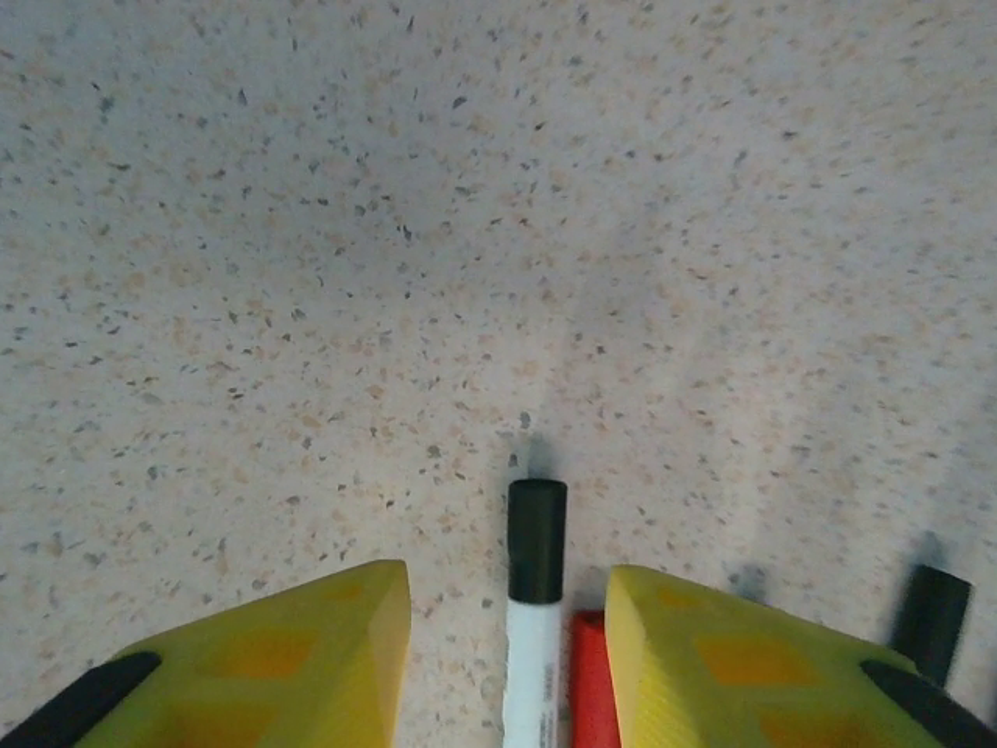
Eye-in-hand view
| the black pen cap @ x=538, y=539 separation from fingertips (inches) | 2.6 |
| the red cap @ x=588, y=683 lateral offset from jaws (inches) | 0.9 right |
| the red cap @ x=588, y=683 observed depth (inches) | 6.3 |
